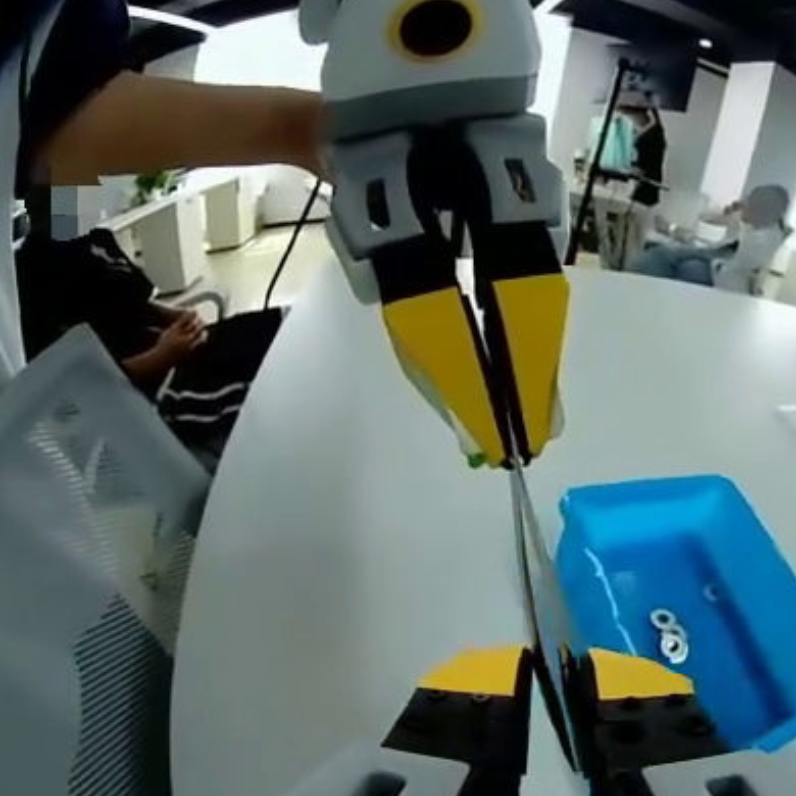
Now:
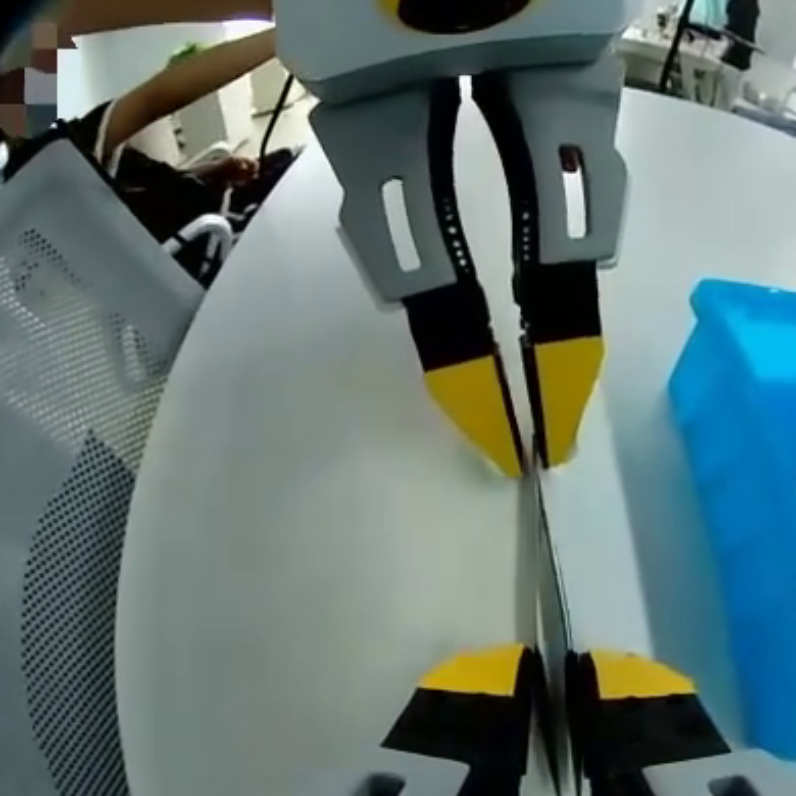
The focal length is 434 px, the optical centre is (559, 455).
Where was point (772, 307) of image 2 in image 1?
[620, 496]
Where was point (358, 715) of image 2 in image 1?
hidden
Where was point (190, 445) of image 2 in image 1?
[226, 604]
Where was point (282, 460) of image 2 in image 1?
[301, 619]
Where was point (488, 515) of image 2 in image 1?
[443, 652]
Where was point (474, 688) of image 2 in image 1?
on the gripper
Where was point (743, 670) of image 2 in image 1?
hidden
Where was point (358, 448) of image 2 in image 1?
[353, 612]
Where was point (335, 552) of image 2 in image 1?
[346, 678]
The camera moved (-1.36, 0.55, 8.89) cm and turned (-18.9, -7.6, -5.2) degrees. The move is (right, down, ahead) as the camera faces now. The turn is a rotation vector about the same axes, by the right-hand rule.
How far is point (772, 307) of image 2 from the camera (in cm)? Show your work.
Match in image 1: (620, 496)
Lens distortion: too large to triangulate
Depth by eye ≈ 14.6 cm
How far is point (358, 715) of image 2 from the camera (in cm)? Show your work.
Match in image 1: hidden, so can't triangulate
Depth by eye ≈ 10.3 cm
